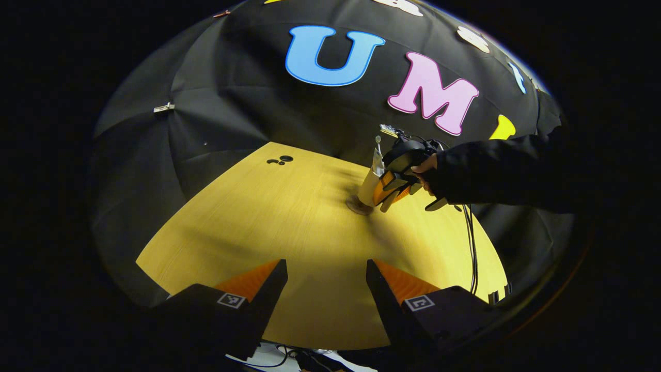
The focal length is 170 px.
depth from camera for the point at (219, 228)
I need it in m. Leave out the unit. 0.277
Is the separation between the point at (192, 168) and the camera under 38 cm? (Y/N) N
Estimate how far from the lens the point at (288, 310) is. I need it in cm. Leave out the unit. 18.8
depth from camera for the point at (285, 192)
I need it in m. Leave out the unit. 0.450
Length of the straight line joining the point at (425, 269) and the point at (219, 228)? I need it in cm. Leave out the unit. 49.2
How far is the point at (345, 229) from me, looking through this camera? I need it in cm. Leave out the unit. 39.3
